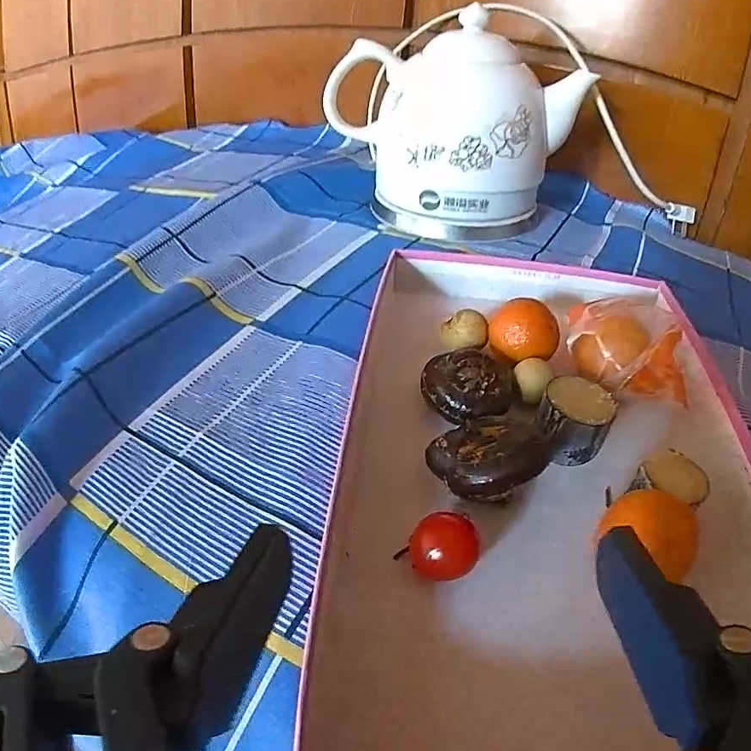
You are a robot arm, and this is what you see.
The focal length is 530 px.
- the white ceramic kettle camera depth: 36 cm.
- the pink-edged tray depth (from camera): 16 cm.
